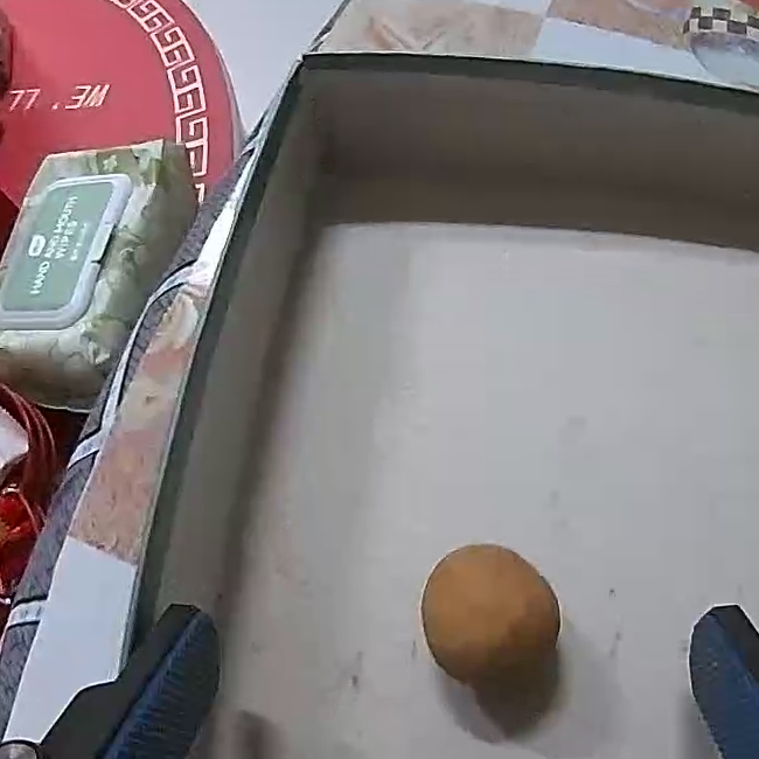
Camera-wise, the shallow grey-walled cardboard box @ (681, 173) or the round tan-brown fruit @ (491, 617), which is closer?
The round tan-brown fruit
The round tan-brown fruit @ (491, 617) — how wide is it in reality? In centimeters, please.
~2.4cm
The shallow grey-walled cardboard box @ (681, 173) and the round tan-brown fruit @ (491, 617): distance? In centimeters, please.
~11.7cm
